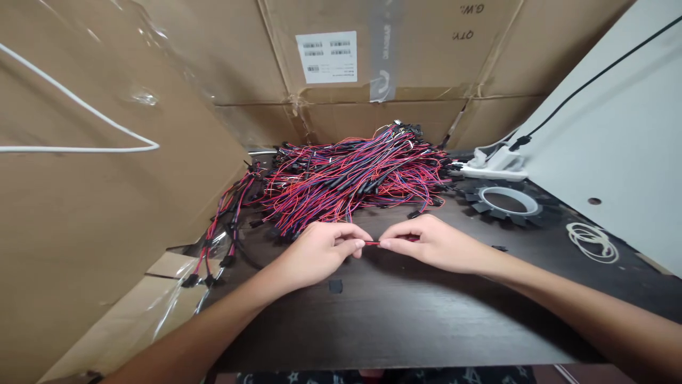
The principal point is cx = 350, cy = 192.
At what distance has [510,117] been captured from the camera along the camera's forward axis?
37.4cm

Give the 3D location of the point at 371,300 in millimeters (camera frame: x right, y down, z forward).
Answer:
(26, 176, 205)

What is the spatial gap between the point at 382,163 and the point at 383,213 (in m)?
0.121

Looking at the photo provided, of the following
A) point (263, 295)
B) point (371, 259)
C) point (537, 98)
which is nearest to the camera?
point (263, 295)

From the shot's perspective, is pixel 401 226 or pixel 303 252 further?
pixel 401 226

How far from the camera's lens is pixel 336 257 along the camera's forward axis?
0.575 feet

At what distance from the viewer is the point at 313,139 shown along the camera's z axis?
0.461 m

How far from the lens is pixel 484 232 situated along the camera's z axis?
276 mm

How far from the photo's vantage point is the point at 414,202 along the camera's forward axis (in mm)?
336

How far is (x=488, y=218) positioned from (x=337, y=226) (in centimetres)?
28.0

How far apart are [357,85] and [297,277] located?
417mm

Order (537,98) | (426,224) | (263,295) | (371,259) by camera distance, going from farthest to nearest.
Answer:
(537,98)
(371,259)
(426,224)
(263,295)

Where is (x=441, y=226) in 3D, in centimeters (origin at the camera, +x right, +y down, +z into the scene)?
(9.8, 5.1, 18.1)

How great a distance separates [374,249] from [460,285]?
119 mm

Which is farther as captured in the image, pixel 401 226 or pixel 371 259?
pixel 371 259

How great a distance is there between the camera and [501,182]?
1.125 feet

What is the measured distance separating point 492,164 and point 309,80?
440 millimetres

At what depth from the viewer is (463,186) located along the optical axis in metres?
0.345

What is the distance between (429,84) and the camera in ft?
1.020

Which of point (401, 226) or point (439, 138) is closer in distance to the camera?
point (401, 226)

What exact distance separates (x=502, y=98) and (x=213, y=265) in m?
0.645

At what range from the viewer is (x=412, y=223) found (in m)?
0.194

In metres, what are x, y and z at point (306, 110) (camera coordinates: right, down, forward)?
(-0.099, -0.244, 0.382)
